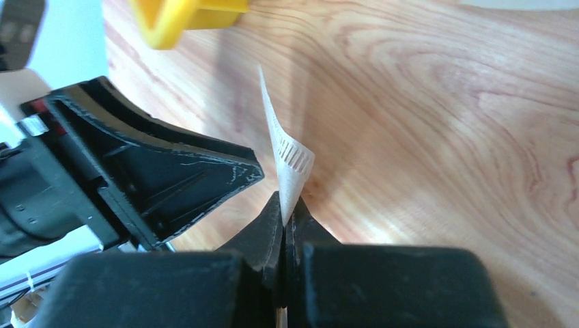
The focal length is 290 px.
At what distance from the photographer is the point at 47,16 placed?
40.4cm

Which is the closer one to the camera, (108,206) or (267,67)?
(108,206)

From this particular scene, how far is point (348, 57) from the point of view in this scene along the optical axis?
0.160 m

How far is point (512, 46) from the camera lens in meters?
0.110

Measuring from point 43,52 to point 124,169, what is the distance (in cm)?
40.9

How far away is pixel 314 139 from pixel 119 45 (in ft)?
1.156

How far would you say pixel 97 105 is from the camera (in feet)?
0.509

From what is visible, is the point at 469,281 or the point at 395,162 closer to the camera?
the point at 469,281

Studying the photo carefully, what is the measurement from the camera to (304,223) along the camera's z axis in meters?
0.099

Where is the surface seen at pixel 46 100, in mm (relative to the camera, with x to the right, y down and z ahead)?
(-113, -29, 137)

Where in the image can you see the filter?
(290, 157)

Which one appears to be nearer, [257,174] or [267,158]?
[257,174]

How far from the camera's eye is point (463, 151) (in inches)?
5.17

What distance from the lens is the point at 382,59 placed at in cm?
14.7

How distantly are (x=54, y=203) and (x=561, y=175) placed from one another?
0.782 ft

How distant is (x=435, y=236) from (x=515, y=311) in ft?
0.146

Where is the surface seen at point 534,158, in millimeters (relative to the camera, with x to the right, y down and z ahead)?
(98, -2, 114)

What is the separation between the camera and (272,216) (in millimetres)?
106
